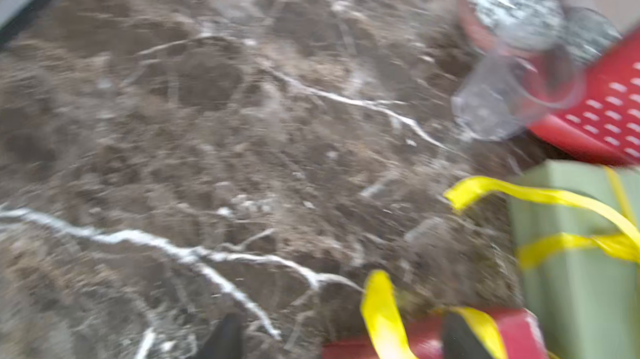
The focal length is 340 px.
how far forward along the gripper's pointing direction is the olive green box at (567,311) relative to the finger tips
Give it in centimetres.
About 11.1 cm.
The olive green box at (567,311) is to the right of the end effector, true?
yes
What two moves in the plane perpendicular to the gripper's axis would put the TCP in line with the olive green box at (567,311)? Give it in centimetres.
Right 17.1 cm; down 13.4 cm.
